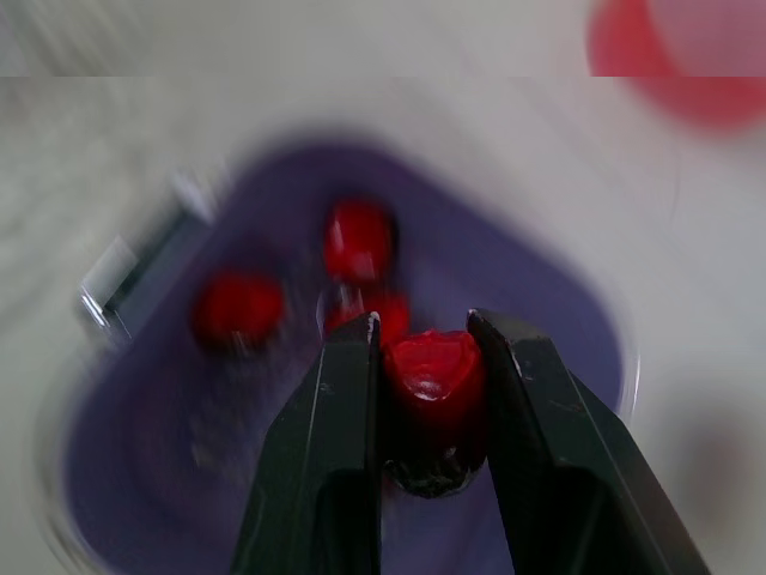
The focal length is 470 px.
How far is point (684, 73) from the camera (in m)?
0.251
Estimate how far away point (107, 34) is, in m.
0.219
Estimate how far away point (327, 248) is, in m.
0.207
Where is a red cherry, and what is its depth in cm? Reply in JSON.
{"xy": [360, 228], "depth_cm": 20.7}
